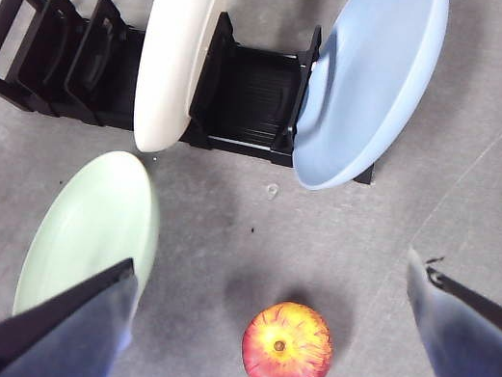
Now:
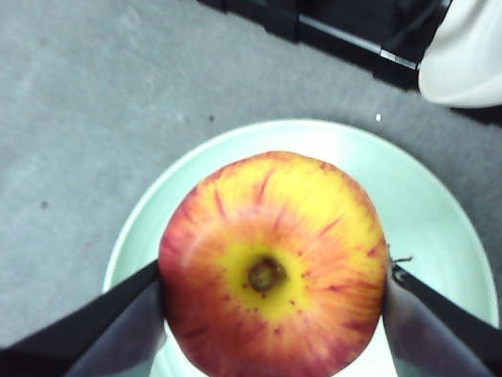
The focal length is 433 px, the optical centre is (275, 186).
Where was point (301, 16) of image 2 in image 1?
[95, 112]
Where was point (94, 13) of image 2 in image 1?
out of view
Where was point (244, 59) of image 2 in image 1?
[74, 141]
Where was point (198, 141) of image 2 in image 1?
[55, 197]
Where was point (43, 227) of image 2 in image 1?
out of view
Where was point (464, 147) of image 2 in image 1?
[203, 163]
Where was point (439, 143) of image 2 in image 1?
[190, 164]
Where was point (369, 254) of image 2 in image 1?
moved
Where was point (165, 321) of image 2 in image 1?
on the gripper
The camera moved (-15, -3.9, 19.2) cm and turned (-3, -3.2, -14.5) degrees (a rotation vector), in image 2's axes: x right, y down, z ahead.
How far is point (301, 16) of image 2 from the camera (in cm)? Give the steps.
Match in image 1: (95, 112)
Lens distortion: small
Corrected for the turn = (95, 112) rotated by (3, 3.2, 14.5) degrees = (147, 51)
Disparity in x = 147 - 301 = -154 px
Pixels from centre = 147 - 275 = -128 px
Depth = (focal length · move right - pixels from centre · move ahead) / disparity = (433 · (-15) - (-128) · 19.2) / (-154) = (-6495 - (-2457.6)) / (-154) = -4037.4 / (-154) = 26.2 cm
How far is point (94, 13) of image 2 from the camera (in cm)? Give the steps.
Match in image 1: out of view, so can't triangulate
Estimated depth ≈ 31.8 cm
